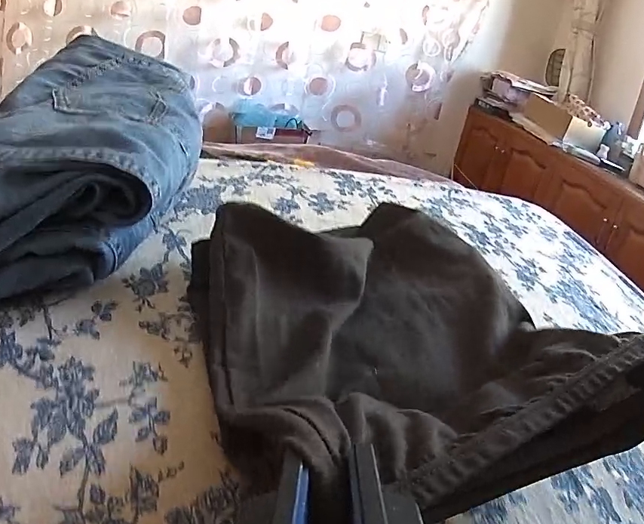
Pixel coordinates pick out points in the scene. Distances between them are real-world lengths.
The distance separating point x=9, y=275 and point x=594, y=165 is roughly 193.5 cm.
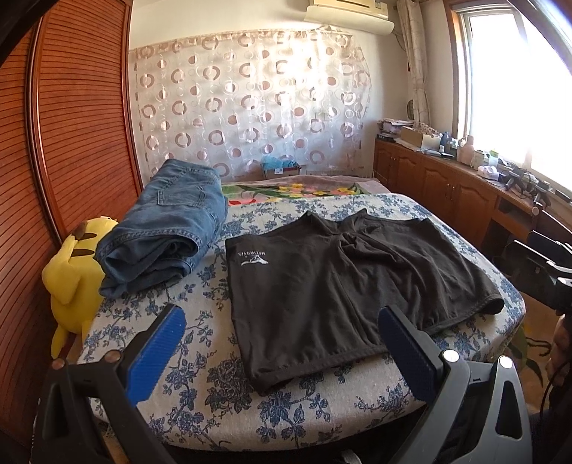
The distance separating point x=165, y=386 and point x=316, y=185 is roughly 140.6 cm.
